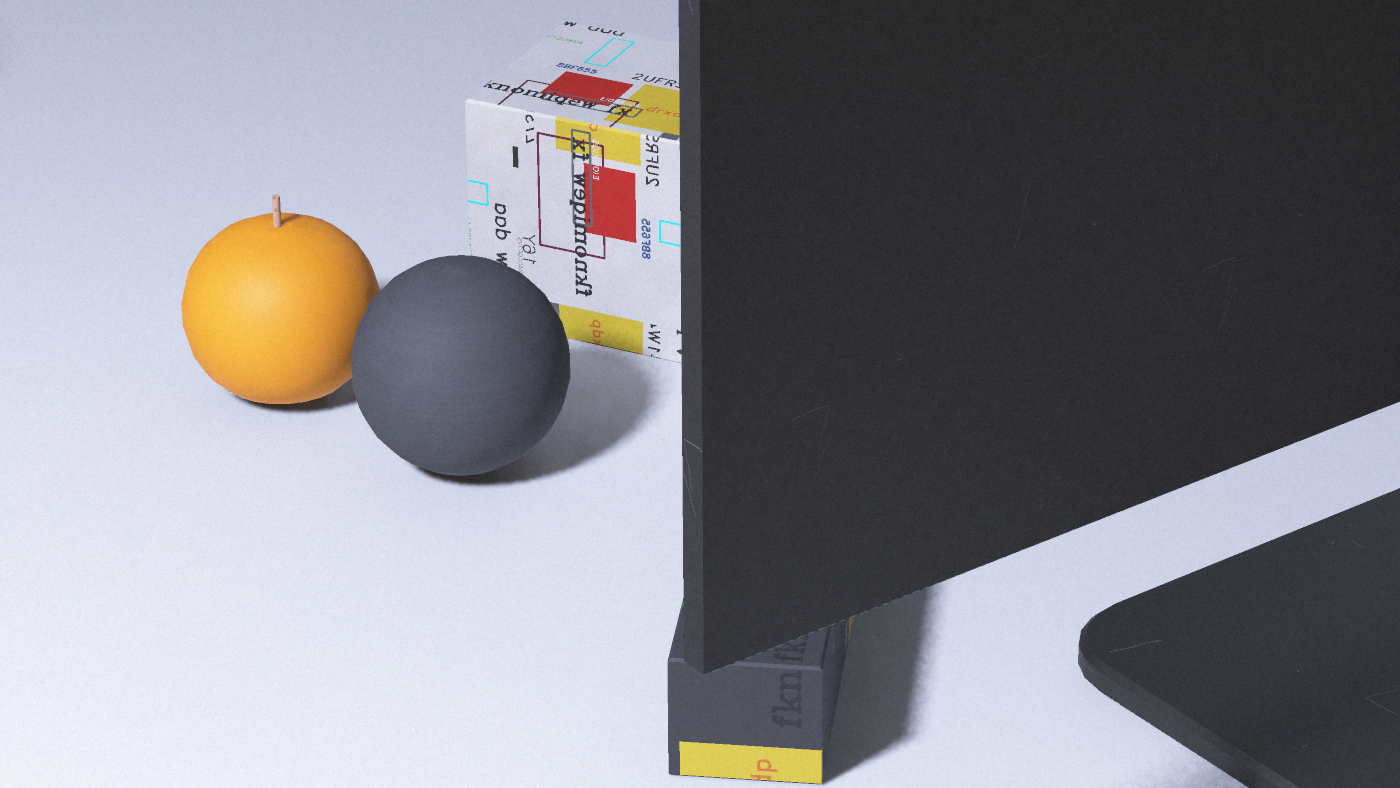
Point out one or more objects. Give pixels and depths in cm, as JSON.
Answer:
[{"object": "ball", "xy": [460, 365], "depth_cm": 144.3}]

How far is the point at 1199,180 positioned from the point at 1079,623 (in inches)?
8.76

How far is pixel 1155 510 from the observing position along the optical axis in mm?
1462

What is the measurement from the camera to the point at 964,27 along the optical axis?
1.148 m

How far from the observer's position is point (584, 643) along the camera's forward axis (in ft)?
4.583

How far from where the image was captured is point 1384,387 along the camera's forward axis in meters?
1.292

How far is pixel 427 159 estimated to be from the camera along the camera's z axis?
1.678 meters

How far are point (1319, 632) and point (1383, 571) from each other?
0.040 meters

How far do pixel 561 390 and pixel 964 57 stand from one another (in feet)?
1.115

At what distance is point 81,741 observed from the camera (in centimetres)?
135.3

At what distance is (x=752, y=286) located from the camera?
3.736ft

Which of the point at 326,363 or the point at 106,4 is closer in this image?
the point at 326,363

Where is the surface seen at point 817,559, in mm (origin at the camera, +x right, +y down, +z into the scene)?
(28, 40, 1187)

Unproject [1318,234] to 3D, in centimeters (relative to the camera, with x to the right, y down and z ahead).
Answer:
(15.8, -4.1, 125.3)

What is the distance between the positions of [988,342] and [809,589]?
7.4 cm

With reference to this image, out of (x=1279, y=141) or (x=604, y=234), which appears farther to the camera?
(x=604, y=234)

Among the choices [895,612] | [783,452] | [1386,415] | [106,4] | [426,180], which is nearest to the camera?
[783,452]

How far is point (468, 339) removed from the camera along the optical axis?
144.4cm
